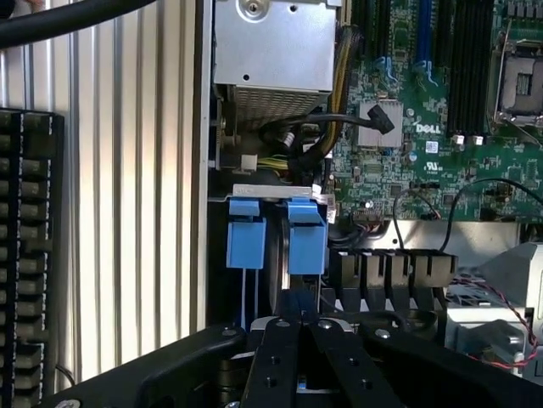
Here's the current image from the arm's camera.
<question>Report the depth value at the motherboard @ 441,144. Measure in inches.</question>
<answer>Depth: 13.4 in.</answer>
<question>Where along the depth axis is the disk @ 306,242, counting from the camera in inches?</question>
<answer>Roughly 7.6 in.</answer>
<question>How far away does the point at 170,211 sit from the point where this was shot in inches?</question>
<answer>Depth: 13.3 in.</answer>
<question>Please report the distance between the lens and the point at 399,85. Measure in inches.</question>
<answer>Depth: 13.0 in.</answer>
